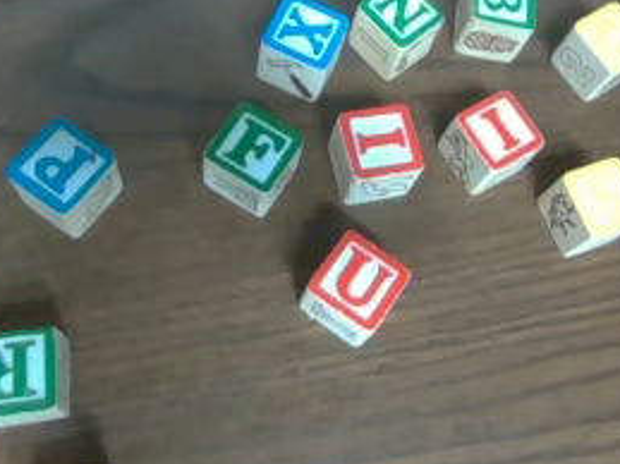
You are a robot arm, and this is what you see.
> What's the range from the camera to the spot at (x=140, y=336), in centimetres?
31.1 cm or so.
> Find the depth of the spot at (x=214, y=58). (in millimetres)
That's 352 mm.
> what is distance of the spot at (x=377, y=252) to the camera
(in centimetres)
Its depth is about 30.1 cm.
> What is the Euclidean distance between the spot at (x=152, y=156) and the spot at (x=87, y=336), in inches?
They're about 3.1 in apart.
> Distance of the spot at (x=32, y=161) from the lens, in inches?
Somewhere near 11.6 in.
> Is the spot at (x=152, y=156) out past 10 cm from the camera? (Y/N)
Y
